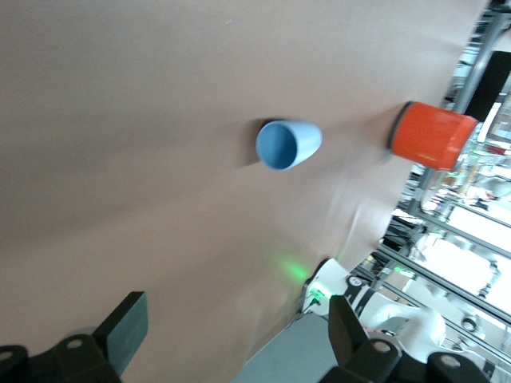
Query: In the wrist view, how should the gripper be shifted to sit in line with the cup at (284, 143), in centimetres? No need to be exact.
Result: right 5, up 12
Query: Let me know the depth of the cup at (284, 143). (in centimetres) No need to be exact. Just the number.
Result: 51
